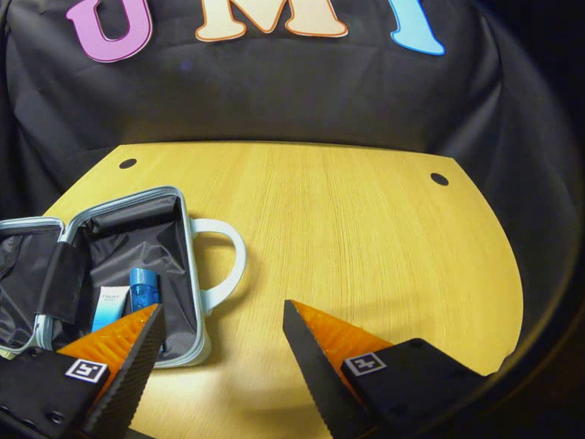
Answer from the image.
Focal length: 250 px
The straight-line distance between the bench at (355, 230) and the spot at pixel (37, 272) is 57.1 centimetres.
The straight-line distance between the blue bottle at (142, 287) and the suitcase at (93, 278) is 11.5 centimetres.
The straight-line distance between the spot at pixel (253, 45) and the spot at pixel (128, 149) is 55.4 centimetres.
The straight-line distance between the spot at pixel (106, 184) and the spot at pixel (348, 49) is 74.2 centimetres.
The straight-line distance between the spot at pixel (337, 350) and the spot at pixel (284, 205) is 38.6 centimetres.
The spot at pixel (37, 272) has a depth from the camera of 21.5 centimetres.
